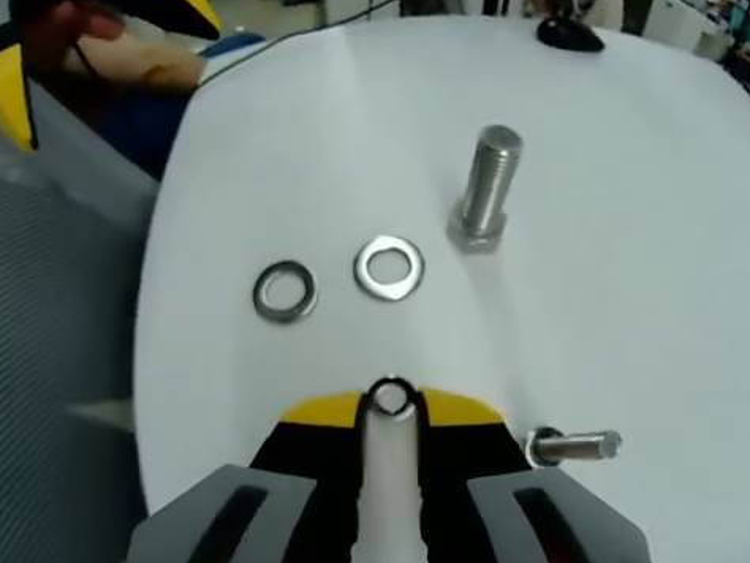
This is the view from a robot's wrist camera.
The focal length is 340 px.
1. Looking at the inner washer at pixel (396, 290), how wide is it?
around 0.035 m
